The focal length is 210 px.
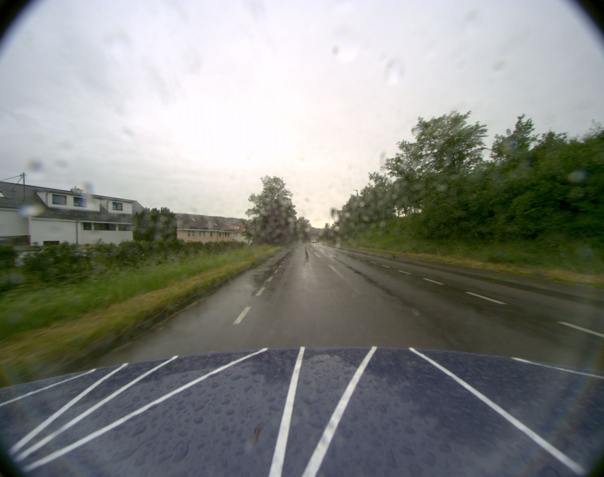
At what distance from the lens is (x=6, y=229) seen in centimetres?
2070

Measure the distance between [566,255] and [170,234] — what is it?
32.1m

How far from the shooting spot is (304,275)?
30.9 feet

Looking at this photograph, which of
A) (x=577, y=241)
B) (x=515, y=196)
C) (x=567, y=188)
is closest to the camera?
(x=577, y=241)

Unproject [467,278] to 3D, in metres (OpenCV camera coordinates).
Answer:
(5.73, 1.30, 7.41)

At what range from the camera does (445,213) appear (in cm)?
1308

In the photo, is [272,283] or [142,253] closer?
[272,283]

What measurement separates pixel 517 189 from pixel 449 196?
11.4 feet

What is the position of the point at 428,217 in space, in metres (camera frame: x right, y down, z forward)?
(8.28, -1.56, 14.05)

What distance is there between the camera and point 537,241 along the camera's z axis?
8.65 meters

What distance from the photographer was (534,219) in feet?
28.6

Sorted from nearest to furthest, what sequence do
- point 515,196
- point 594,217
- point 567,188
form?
point 594,217, point 567,188, point 515,196

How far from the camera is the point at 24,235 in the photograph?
21.7 metres

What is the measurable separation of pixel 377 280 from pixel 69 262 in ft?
36.3

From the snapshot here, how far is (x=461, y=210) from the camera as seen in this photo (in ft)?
39.1

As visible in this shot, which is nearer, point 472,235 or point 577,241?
point 577,241

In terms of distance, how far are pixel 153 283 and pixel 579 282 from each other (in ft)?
38.6

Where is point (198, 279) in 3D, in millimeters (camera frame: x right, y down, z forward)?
(-3868, 1410, 7826)

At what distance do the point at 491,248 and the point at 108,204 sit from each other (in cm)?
3961

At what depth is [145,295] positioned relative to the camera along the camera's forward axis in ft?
17.6

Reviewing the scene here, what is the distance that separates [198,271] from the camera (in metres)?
8.16

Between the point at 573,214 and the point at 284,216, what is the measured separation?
37.9 metres

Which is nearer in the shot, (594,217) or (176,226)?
(594,217)
